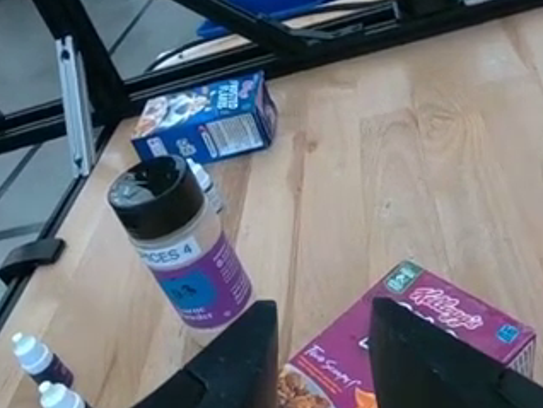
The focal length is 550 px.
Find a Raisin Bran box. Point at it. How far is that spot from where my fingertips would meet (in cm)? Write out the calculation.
Where the fingertips would meet: pixel (320, 319), depth ≈ 10.9 cm
Raisin Bran box: pixel (209, 123), depth ≈ 47.8 cm
Ahead = object depth - fingertip depth = 47.8 - 10.9 = 36.9 cm
Right of the fingertips ≈ -6.0 cm
Down from the fingertips ≈ -10.7 cm
Distance = sqrt(ahead^2 + right^2 + down^2) = sqrt(36.9^2 + (-6.0)^2 + (-10.7)^2) = 38.9 cm
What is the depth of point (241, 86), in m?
0.499
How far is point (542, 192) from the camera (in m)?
0.338
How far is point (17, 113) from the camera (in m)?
0.710
